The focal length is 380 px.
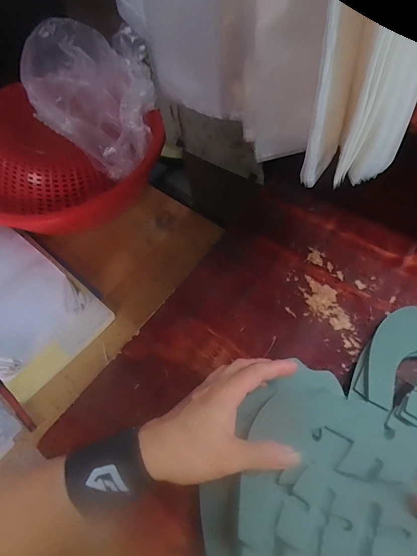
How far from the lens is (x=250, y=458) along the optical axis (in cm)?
26.6

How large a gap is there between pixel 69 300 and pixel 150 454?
44.3 centimetres

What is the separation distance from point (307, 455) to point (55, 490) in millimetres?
183

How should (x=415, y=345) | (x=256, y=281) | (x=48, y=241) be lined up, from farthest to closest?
(x=48, y=241)
(x=256, y=281)
(x=415, y=345)

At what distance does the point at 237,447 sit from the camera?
0.266 metres

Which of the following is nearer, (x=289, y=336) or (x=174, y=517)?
(x=174, y=517)

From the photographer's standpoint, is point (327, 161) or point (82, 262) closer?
point (327, 161)

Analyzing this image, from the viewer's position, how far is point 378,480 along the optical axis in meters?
0.259

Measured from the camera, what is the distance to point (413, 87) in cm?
26.2

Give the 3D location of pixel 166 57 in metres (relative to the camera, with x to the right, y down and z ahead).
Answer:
(-0.043, -0.222, 0.380)

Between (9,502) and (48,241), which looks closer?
(9,502)

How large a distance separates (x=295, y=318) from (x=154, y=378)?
15.7cm

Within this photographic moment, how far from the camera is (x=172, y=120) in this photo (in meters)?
0.565

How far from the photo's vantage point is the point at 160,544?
0.303 meters

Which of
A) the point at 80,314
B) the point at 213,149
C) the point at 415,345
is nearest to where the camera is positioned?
the point at 415,345

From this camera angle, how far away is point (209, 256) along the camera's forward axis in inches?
17.28

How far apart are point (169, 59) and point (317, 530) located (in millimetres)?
423

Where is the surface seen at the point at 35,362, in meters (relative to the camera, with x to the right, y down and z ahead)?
(-0.281, 0.138, 0.614)

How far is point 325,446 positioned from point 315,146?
0.747ft

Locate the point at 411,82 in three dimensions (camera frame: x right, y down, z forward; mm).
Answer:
(138, -133, 257)

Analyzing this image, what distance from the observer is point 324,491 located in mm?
264

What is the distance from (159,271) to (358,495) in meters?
0.537

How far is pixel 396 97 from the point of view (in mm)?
262
